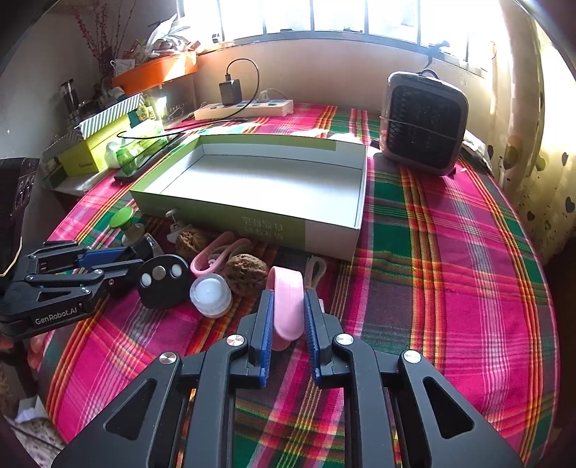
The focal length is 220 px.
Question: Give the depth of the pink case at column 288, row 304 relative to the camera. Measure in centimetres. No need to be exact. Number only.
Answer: 12

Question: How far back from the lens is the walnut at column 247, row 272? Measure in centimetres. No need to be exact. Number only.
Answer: 14

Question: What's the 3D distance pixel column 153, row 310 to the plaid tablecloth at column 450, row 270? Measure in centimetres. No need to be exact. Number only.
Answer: 25

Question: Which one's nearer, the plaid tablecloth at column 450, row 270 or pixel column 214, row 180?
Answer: plaid tablecloth at column 450, row 270

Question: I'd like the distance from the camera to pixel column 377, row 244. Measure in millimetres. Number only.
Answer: 178

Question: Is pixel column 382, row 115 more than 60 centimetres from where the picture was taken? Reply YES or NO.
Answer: NO

